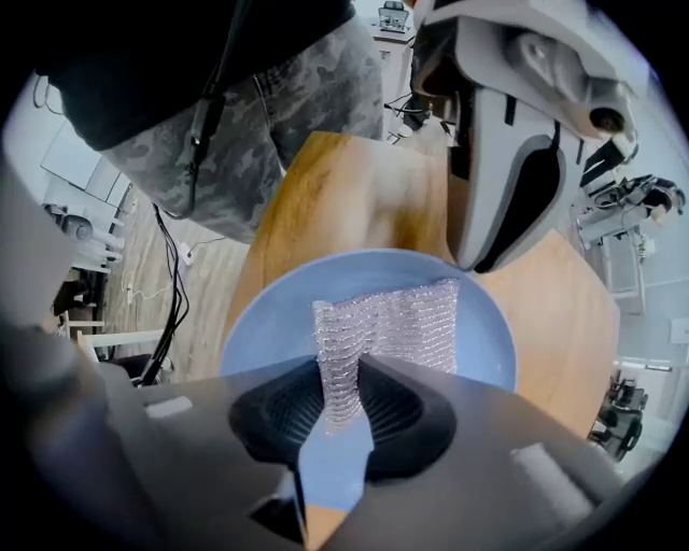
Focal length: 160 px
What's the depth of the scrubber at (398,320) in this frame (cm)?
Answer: 11.5
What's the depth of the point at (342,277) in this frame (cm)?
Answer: 11.9
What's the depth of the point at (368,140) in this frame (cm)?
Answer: 16.5
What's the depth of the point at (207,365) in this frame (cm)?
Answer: 92.9
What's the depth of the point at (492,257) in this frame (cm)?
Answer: 7.9
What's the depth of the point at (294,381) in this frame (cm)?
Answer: 7.0
